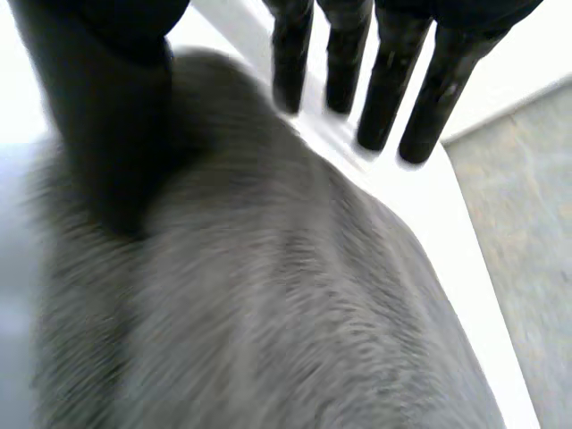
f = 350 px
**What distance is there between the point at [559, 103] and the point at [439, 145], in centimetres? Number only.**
21.9

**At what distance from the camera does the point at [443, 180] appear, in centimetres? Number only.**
62.4

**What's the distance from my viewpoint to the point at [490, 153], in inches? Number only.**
28.1

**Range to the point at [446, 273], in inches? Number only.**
16.8

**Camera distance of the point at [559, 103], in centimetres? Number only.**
66.2

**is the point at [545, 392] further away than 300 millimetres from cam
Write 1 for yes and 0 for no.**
1

